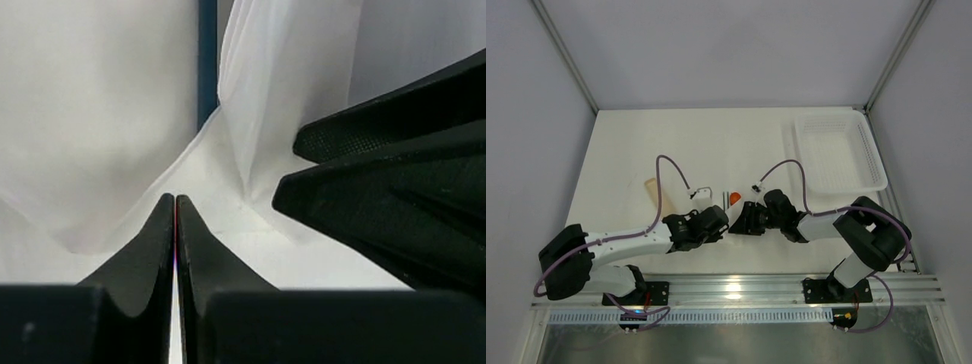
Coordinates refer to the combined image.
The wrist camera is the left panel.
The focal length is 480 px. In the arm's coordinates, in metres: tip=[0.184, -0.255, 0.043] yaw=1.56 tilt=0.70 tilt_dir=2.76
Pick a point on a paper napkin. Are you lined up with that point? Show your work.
Paper napkin: pixel (37, 43)
Going straight down, the gripper lands at: (151, 186)
Offset right in the image ≈ -0.037 m
Offset up in the image ≈ 0.052 m
Image right, in the arm's axes = (cos(yaw), sin(yaw)) = (cos(1.56), sin(1.56)) = (0.011, 1.000)
Image up, in the arm's axes = (-sin(yaw), cos(yaw)) = (-1.000, 0.011)
Move = offset right · image right + offset up · image up = -0.037 · (0.011, 1.000) + 0.052 · (-1.000, 0.011) = (-0.052, -0.036) m
Target = tip + move = (0.184, -0.255) + (-0.052, -0.036) = (0.132, -0.291) m
Distance to move = √((-0.052)² + (-0.036)²) = 0.063 m
Lined up (within 0.02 m)? 0.063 ≥ 0.02, so no
